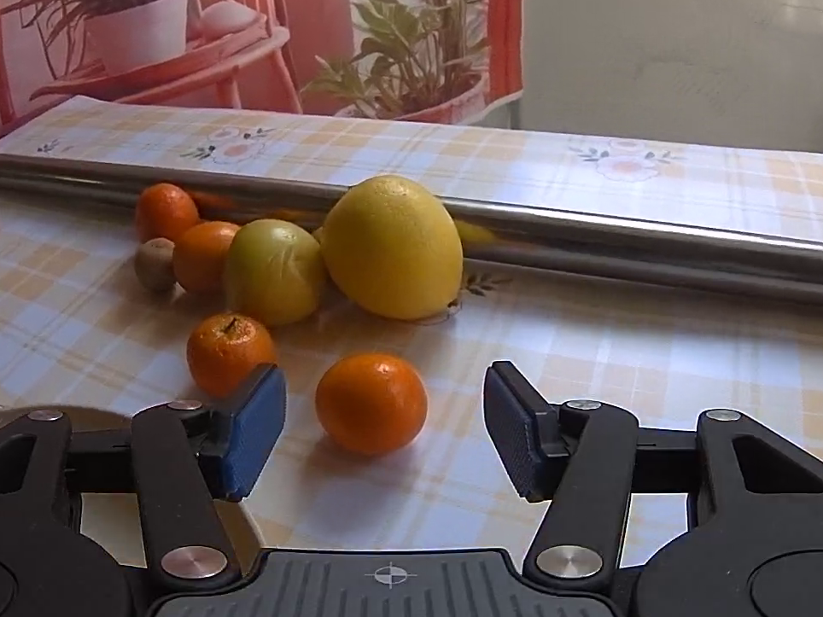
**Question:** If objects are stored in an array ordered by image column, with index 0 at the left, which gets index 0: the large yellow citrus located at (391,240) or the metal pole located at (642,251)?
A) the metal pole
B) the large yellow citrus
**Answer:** B

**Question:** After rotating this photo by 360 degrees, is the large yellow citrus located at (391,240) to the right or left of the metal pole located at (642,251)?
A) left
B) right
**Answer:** A

